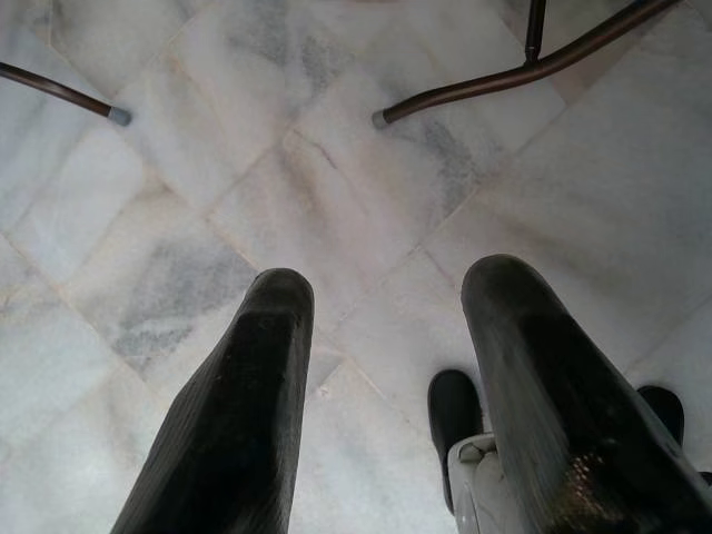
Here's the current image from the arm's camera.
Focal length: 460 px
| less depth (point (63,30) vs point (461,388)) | Point (461,388). |
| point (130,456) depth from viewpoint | 673 millimeters. |
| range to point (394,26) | 706 millimeters. |
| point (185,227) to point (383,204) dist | 309 millimeters. |
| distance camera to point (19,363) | 713 millimeters. |
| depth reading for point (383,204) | 673 millimeters. |
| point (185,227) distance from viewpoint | 703 millimeters. |
